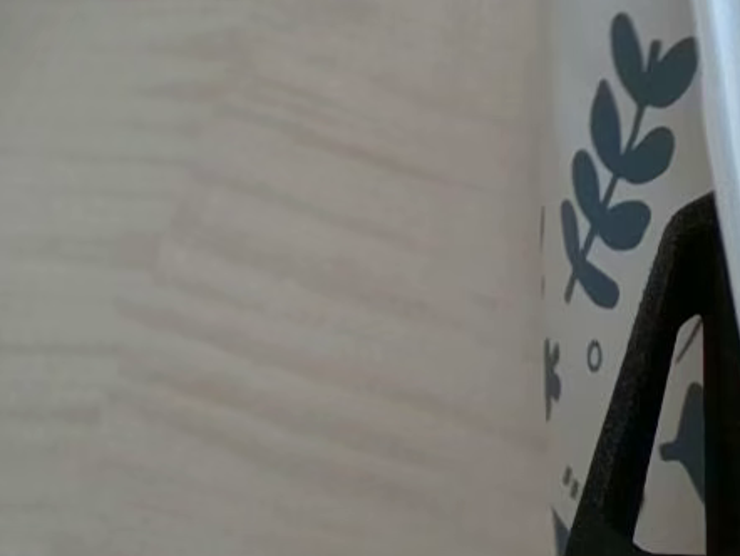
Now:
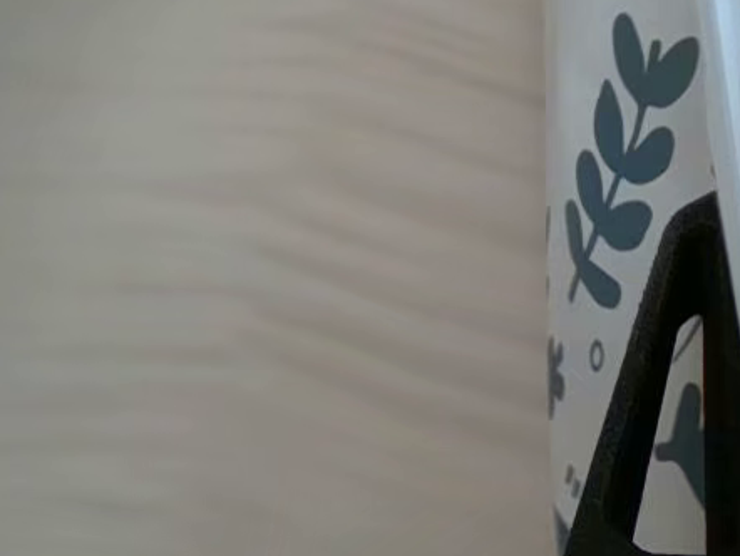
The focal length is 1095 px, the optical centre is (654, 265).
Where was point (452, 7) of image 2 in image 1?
[326, 80]
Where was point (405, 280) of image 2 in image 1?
[283, 341]
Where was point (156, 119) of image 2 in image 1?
[18, 182]
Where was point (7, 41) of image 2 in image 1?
out of view
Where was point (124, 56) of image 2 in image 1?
out of view
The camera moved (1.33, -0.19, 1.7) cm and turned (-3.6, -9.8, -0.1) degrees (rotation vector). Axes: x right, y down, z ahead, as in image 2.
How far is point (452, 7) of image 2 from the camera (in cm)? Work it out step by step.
In image 1: (326, 80)
Lens distortion: small
Corrected for the turn = (326, 80) rotated by (3.6, 9.8, 0.1) degrees = (520, 16)
Disparity in x = 520 - 452 = 68 px
Pixels from centre = 520 - 654 = -134 px
Depth = (focal length * move right - pixels from centre * move ahead) / disparity = (1095 * 1.33 - (-134) * 1.7) / 68 = (1456.35 - (-227.8)) / 68 = 1684.15 / 68 = 24.8 cm
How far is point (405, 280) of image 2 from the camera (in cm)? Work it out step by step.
In image 1: (283, 341)
Lens distortion: small
Corrected for the turn = (283, 341) rotated by (3.6, 9.8, 0.1) degrees = (483, 270)
Disparity in x = 483 - 405 = 78 px
Pixels from centre = 483 - 654 = -171 px
Depth = (focal length * move right - pixels from centre * move ahead) / disparity = (1095 * 1.33 - (-171) * 1.7) / 78 = (1456.35 - (-290.7)) / 78 = 1747.05 / 78 = 22.4 cm
